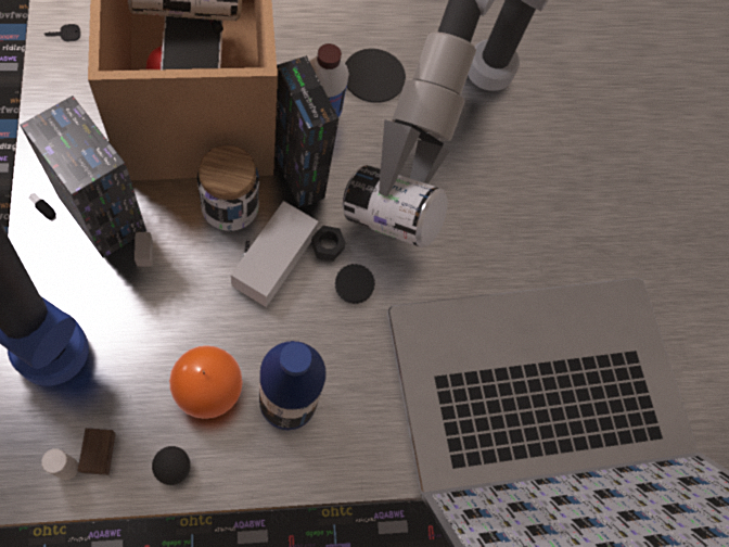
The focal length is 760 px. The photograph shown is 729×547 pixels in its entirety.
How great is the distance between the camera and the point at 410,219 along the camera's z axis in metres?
0.886

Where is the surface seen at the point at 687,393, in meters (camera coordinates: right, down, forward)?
(0.405, 0.151, 0.979)

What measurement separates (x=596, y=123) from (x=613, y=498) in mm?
542

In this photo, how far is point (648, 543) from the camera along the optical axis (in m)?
0.750

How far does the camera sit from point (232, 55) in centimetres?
107.6

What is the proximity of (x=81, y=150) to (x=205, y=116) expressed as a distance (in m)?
0.147

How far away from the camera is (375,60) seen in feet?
3.621

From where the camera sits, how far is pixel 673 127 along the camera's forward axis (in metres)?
1.131

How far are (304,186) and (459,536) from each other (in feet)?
1.474

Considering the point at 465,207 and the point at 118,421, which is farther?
the point at 465,207

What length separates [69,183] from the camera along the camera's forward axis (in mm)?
786

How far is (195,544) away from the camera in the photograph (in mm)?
1412

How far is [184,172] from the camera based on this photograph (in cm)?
98.3

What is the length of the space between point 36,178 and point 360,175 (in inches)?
16.84

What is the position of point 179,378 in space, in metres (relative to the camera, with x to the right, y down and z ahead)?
(-0.205, 0.116, 0.832)

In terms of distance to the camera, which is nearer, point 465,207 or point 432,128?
point 432,128

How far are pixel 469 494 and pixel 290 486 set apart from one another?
0.669 ft

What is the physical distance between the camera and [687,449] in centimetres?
93.9

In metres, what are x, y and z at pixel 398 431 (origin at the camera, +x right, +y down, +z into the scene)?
(0.040, 0.189, 0.912)

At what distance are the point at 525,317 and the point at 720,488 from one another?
0.936ft
